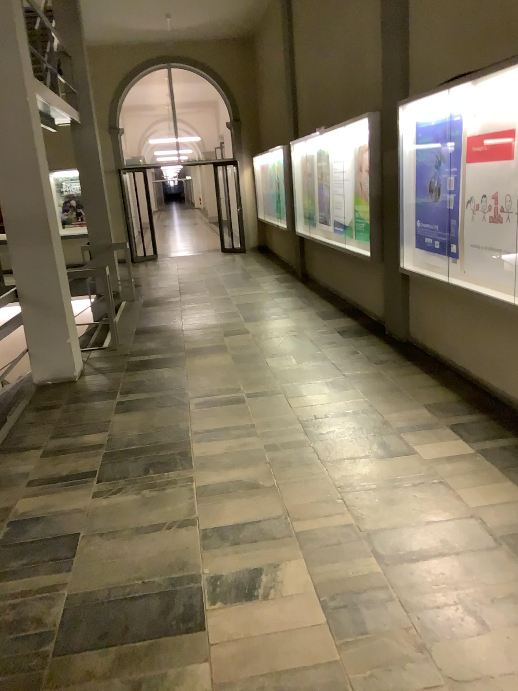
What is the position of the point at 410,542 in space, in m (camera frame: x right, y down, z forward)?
(0.69, 0.92, 2.57)

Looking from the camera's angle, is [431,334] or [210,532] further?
[431,334]

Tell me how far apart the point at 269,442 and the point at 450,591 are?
1624 mm

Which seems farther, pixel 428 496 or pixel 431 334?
pixel 431 334

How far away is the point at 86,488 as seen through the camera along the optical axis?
10.8 ft

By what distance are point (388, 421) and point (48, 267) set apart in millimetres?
3153

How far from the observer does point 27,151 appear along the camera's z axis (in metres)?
4.84

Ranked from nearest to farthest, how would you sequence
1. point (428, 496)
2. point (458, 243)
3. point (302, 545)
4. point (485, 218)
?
point (302, 545)
point (428, 496)
point (485, 218)
point (458, 243)

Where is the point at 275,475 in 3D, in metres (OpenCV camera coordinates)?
(0.10, 0.79, 3.28)

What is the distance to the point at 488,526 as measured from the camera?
104 inches

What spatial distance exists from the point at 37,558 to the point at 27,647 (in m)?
0.57

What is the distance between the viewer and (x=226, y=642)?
209 cm

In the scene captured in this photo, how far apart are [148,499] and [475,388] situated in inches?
98.7

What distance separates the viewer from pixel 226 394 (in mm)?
4562

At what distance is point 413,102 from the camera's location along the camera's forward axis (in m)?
4.70

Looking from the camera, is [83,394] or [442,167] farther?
[83,394]

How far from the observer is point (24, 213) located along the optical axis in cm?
489

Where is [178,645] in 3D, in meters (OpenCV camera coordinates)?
(-0.29, 1.13, 2.10)

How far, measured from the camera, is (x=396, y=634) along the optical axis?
6.78ft

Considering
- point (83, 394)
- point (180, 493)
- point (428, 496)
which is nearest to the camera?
point (428, 496)

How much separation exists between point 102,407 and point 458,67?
3.66m

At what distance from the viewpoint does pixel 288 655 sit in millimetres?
2016

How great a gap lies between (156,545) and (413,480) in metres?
1.39
